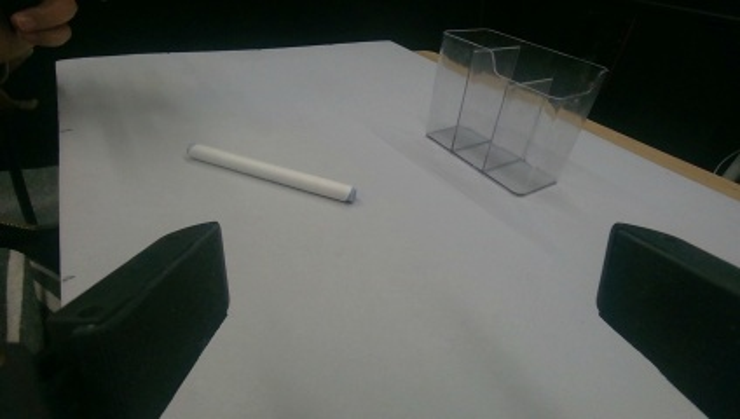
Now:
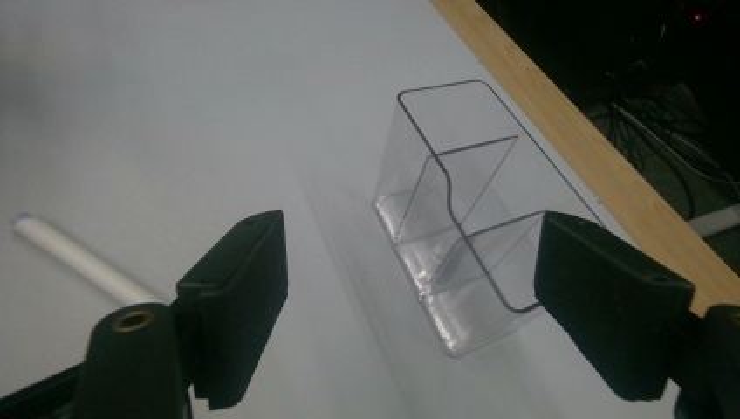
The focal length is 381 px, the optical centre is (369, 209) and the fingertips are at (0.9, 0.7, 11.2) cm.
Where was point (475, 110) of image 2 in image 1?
[490, 39]
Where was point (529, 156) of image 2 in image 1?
[532, 53]
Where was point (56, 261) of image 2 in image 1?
[222, 169]
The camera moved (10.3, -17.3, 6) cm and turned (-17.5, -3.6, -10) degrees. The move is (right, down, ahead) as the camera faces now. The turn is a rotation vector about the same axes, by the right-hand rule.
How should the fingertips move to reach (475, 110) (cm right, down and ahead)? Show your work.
Match in image 1: (490, 39)
Lens distortion: small
With the camera's turn undone = (490, 39) rotated by (17.5, 3.6, 10) degrees = (592, -101)
Parallax in y = -101 - 110 = -211 px
Pixels from centre = -101 - 209 = -310 px
Depth = (focal length · move down - pixels from centre · move ahead) / parallax = (381 · (-17.3) - (-310) · 6) / (-211) = (-6591.3 - (-1860)) / (-211) = -4731.3 / (-211) = 22.4 cm
Right of the camera = (x - centre x) · depth / focal length = (475 - 369) · 22.4 / 381 = 6.2 cm
Down from the camera = (y - centre y) · depth / focal length = (110 - 209) · 22.4 / 381 = -5.8 cm
From the fingertips = (right, down, depth) - fingertips = (6.2, -5.8, 22.4) - (0.9, 0.7, 11.2) = (5.3, -6.5, 11.2) cm
Between the fingers? no
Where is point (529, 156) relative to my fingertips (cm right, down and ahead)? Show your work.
Match in image 1: (532, 53)
Lens distortion: small
With the camera's turn undone = (532, 53) rotated by (17.5, 3.6, 10) degrees = (638, -73)
Parallax in y = -73 - 156 = -229 px
Pixels from centre = -73 - 209 = -282 px
Depth = (focal length · move down - pixels from centre · move ahead) / parallax = (381 · (-17.3) - (-282) · 6) / (-229) = (-6591.3 - (-1692)) / (-229) = -4899.3 / (-229) = 21.4 cm
Right of the camera = (x - centre x) · depth / focal length = (529 - 369) · 21.4 / 381 = 9.0 cm
Down from the camera = (y - centre y) · depth / focal length = (156 - 209) · 21.4 / 381 = -3.0 cm
From the fingertips = (right, down, depth) - fingertips = (9.0, -3.0, 21.4) - (0.9, 0.7, 11.2) = (8.1, -3.7, 10.2) cm
Between the fingers? no
